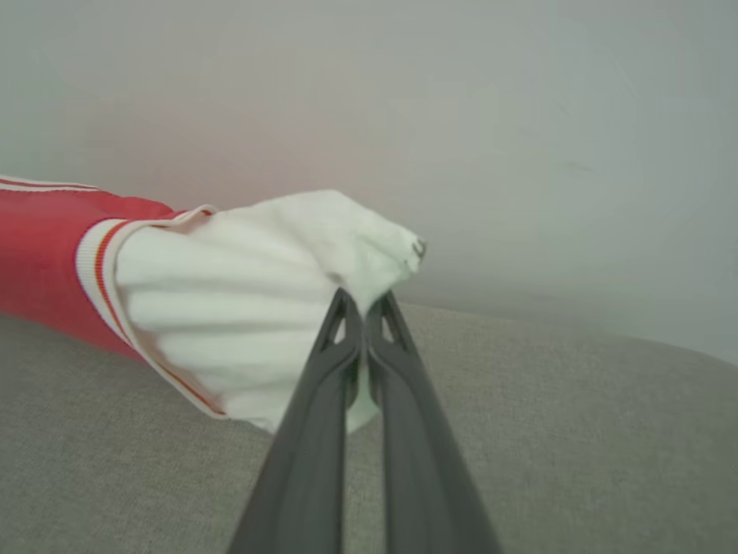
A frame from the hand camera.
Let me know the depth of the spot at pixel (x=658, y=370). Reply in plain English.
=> It's roughly 309 mm from the lens.
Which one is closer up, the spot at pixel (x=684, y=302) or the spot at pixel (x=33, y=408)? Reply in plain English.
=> The spot at pixel (x=33, y=408), by the look of it.
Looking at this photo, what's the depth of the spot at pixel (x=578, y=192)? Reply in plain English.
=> The spot at pixel (x=578, y=192) sits about 374 mm away.
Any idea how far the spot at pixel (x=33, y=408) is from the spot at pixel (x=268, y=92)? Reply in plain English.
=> Approximately 311 mm.
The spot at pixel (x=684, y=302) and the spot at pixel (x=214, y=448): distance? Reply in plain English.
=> Estimated: 529 mm.
